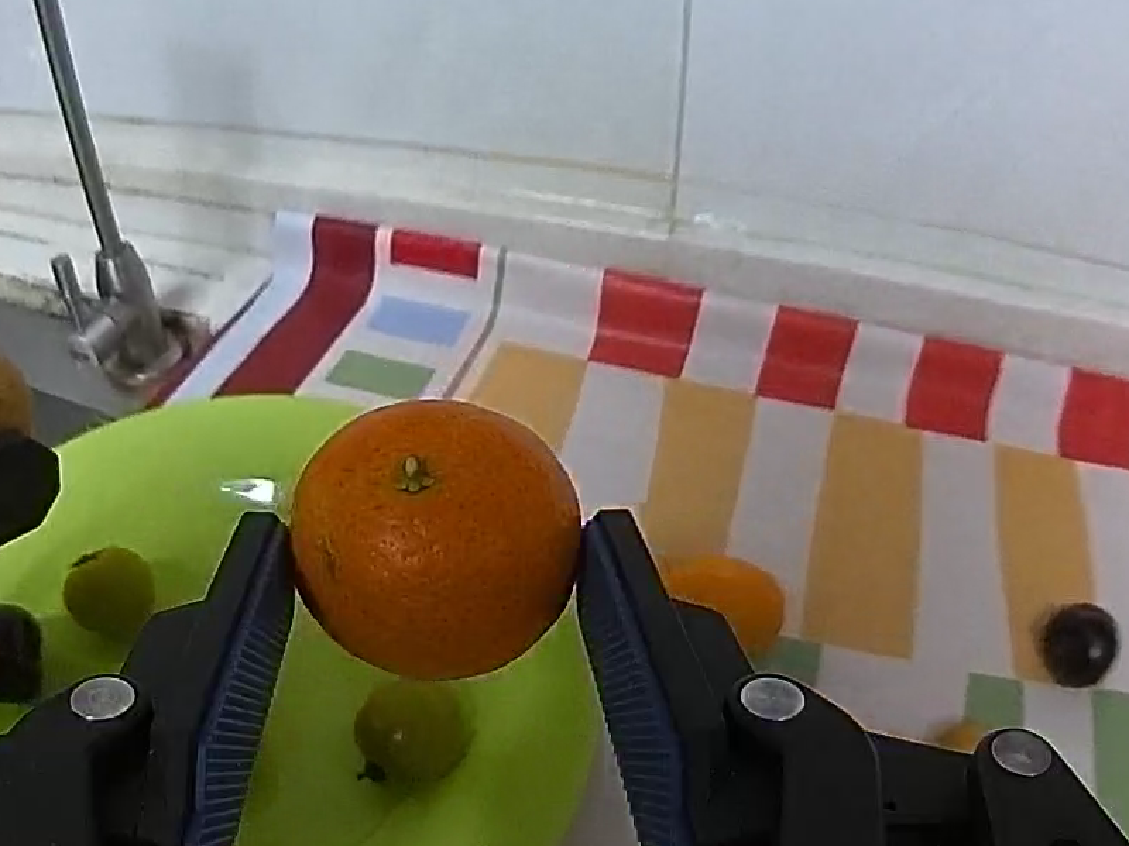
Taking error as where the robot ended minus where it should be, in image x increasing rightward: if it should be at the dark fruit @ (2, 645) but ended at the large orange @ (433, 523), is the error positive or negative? Positive.
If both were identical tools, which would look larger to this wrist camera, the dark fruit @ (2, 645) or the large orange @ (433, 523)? The large orange.
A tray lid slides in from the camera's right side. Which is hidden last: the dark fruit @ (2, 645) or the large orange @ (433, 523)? The dark fruit.
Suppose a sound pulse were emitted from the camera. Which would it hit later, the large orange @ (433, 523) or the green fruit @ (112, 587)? The green fruit.
